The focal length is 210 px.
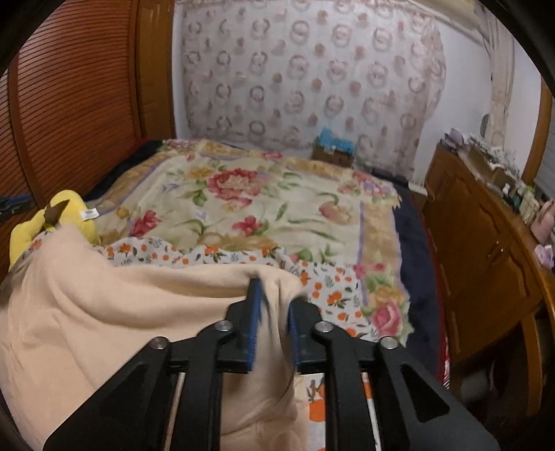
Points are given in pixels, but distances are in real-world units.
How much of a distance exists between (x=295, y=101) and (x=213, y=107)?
741mm

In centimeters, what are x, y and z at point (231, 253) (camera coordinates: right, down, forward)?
(-11.2, 6.6, 59.0)

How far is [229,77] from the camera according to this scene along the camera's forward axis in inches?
57.21

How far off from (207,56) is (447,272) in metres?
2.48

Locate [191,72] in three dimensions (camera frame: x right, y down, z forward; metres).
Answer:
(-0.730, -1.437, 1.460)

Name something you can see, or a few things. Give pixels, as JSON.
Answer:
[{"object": "peach garment", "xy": [121, 312]}]

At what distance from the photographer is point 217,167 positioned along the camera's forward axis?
3.351ft

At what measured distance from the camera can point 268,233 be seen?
680mm

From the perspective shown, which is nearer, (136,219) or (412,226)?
(136,219)

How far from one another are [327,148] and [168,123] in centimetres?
150.8

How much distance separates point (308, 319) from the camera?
89 millimetres

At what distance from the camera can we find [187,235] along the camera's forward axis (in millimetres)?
643

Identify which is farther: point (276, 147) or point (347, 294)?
point (276, 147)

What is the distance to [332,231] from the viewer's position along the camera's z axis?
2.374ft

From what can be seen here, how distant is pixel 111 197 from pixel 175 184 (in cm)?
30.7

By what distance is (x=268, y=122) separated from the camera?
1.66 meters

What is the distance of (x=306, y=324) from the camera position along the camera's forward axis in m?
0.09

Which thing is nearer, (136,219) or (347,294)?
(347,294)
